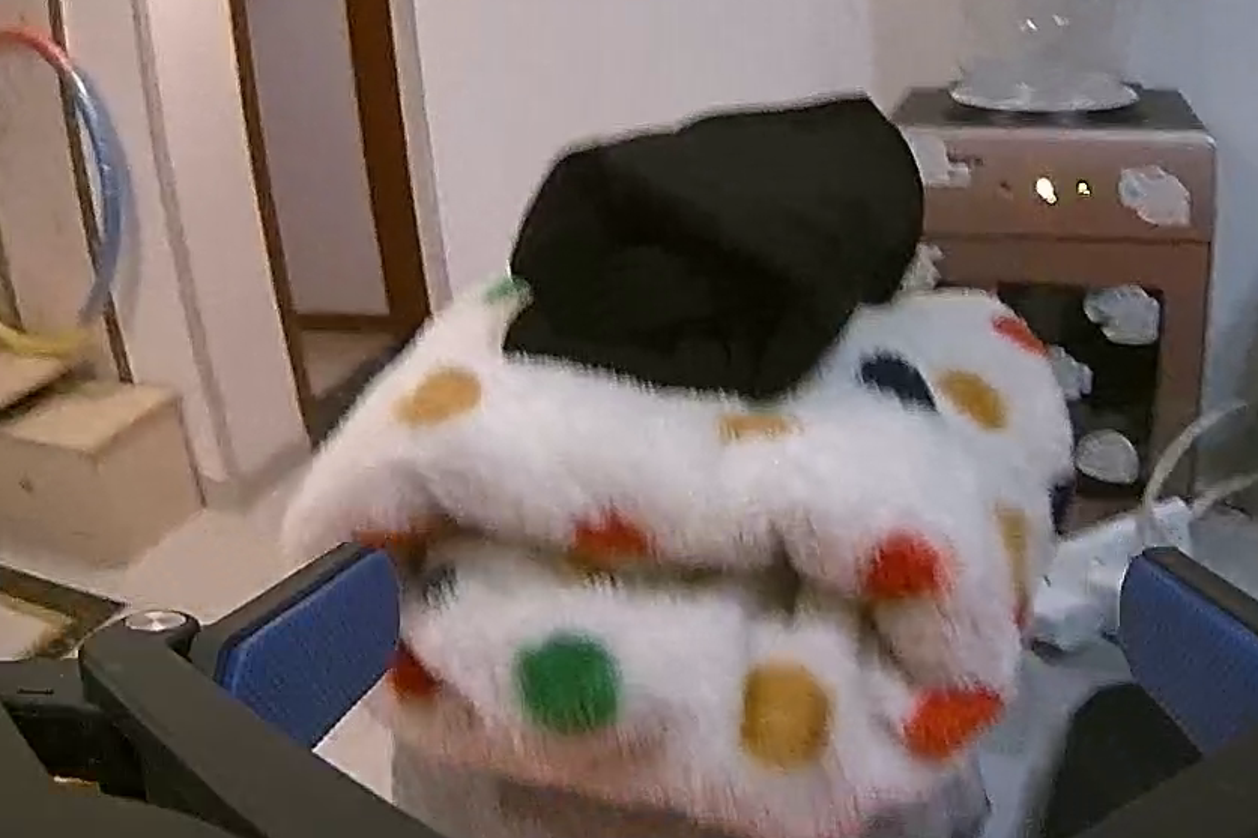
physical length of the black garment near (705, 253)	6.5 inches
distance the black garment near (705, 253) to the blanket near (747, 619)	5.2 inches
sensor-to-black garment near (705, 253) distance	16.0 inches
